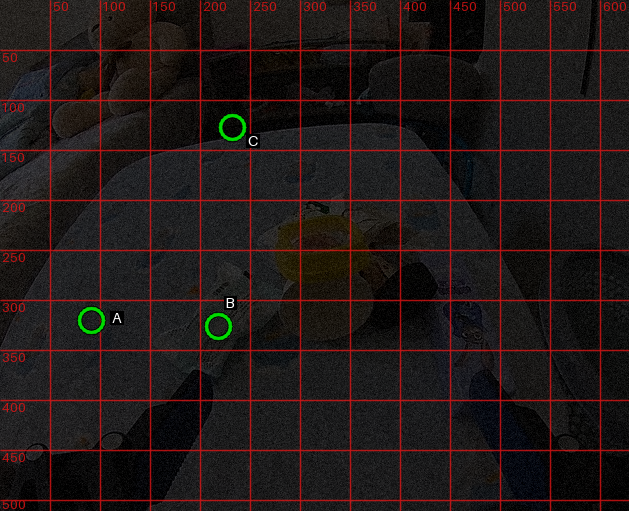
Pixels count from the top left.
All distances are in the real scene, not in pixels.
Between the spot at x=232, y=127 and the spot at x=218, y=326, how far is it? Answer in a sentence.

The Euclidean distance from the spot at x=218, y=326 to the spot at x=232, y=127 measures 1.287 metres.

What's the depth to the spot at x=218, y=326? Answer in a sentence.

The spot at x=218, y=326 is at a depth of 0.246 metres.

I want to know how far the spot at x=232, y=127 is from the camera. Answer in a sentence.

Along the camera's viewing axis, the spot at x=232, y=127 is 1.324 metres out.

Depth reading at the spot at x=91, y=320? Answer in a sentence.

In this image, the depth of the spot at x=91, y=320 is roughly 0.305 metres.

